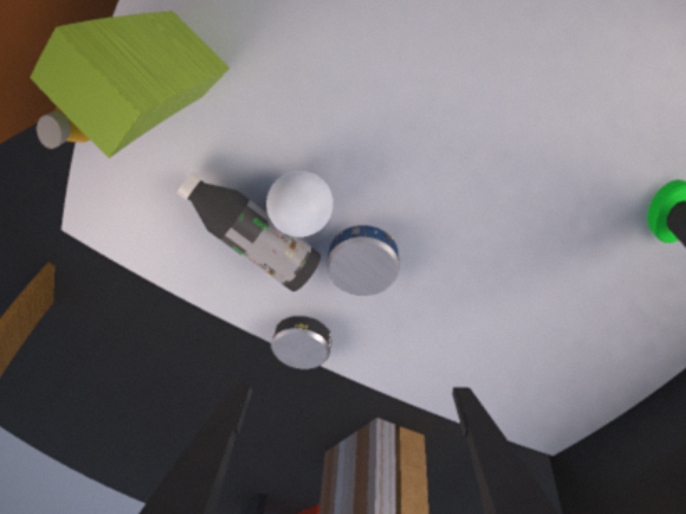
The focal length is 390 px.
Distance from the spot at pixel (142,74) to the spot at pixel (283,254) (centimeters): 24 centimeters
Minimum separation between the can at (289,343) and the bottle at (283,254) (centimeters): 7 centimeters
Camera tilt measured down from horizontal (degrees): 55°
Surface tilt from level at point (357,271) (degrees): 0°
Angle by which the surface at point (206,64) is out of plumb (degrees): 0°
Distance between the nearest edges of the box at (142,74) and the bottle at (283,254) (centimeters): 8 centimeters
